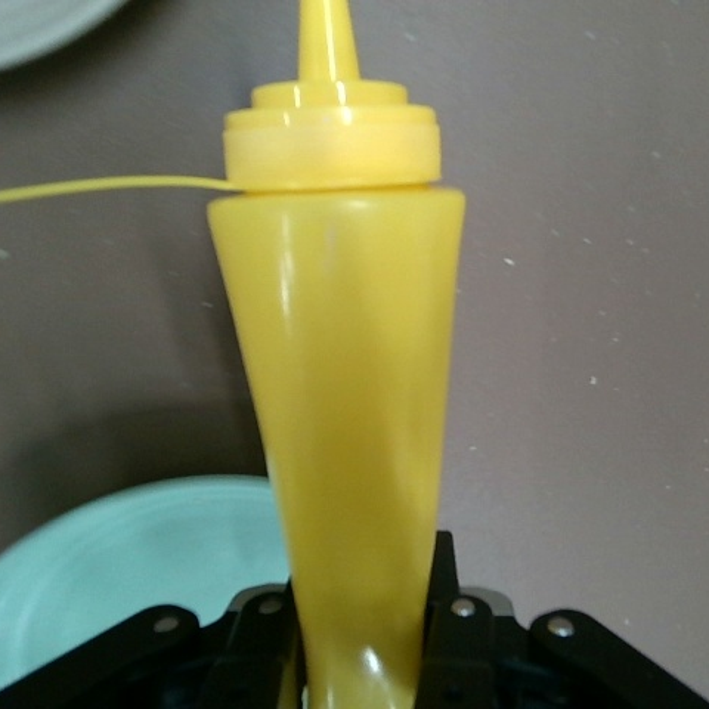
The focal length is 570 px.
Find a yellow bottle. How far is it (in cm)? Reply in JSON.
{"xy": [337, 242], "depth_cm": 8.4}
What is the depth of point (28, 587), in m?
0.211
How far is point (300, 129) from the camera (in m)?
0.082
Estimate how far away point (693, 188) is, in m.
0.241
